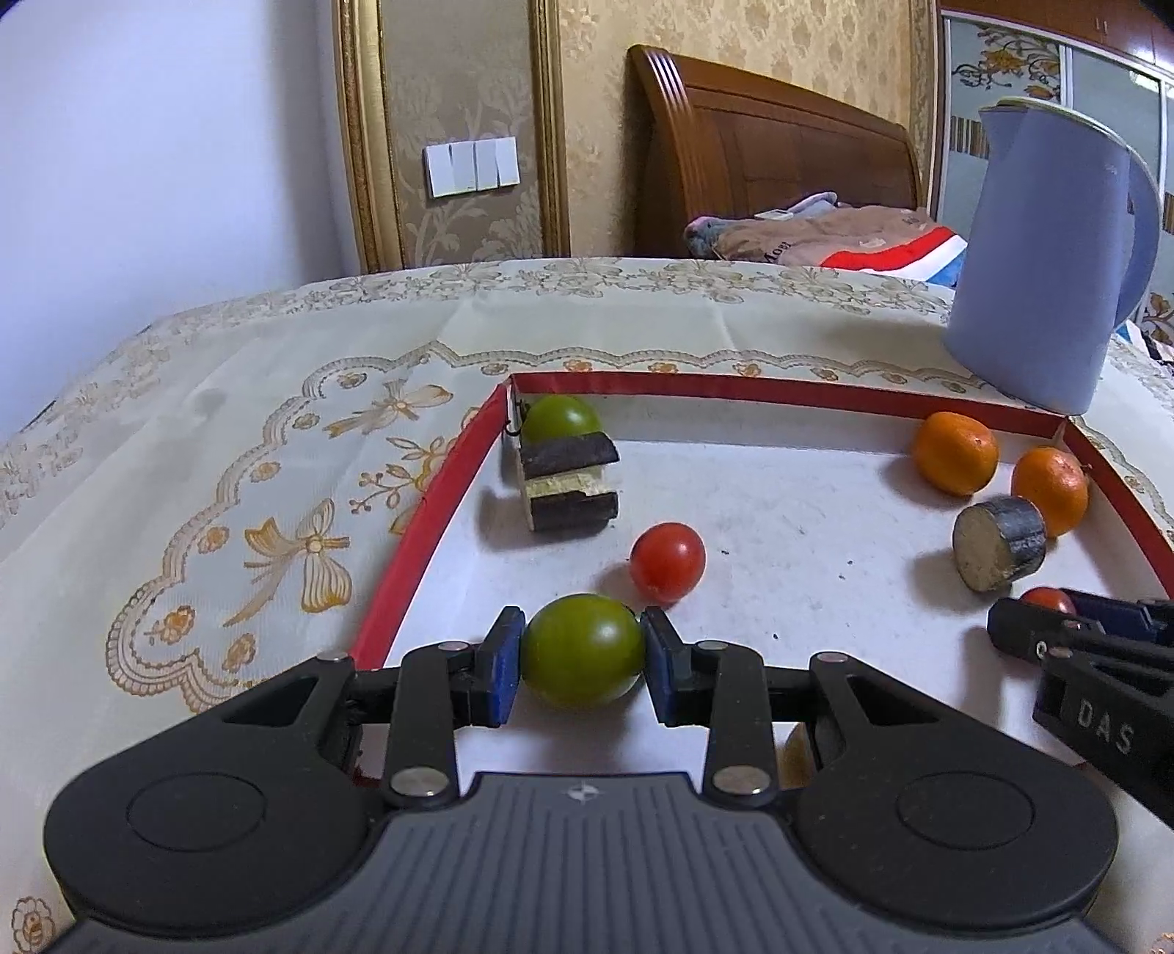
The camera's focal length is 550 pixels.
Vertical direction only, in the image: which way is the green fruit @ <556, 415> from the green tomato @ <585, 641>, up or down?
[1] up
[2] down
[1]
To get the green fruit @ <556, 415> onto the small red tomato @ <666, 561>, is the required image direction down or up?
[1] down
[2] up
[1]
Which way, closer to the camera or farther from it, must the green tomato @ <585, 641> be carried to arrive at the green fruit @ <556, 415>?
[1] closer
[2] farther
[2]
